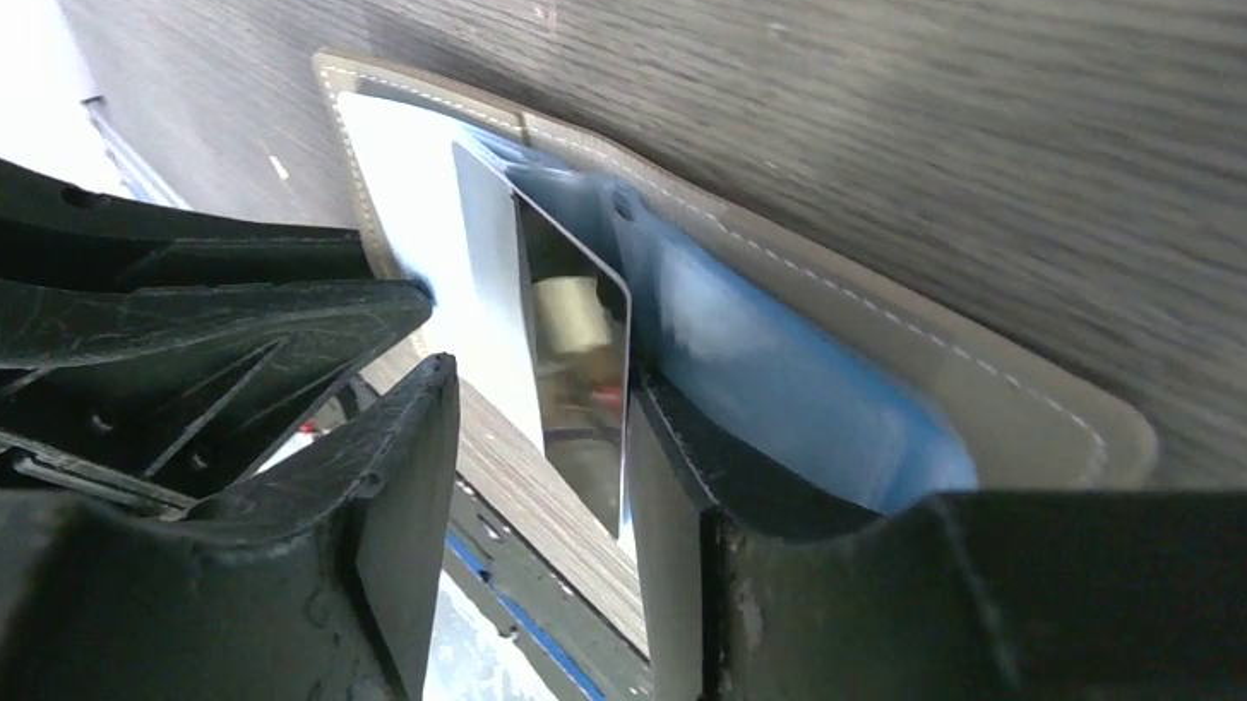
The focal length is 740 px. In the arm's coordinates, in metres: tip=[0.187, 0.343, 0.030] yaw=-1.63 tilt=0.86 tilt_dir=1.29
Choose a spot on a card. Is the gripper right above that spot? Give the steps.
Card: at (571, 360)
Spot straight below the gripper: (557, 365)
Gap right in the picture ~ 0.004 m
Gap up in the picture ~ 0.004 m
Picture right, in the arm's axes = (cos(yaw), sin(yaw)) = (cos(-1.63), sin(-1.63)) = (-0.059, -0.998)
Picture up, in the arm's axes = (-sin(yaw), cos(yaw)) = (0.998, -0.059)
Move = gap right * picture right + gap up * picture up = 0.004 * (-0.059, -0.998) + 0.004 * (0.998, -0.059) = (0.004, -0.004) m
Target = tip + move = (0.187, 0.343) + (0.004, -0.004) = (0.191, 0.339) m
Length of the move = sqrt(0.004**2 + (-0.004)**2) = 0.006 m
Lined up (within 0.02 m)? 0.006 < 0.02, so yes
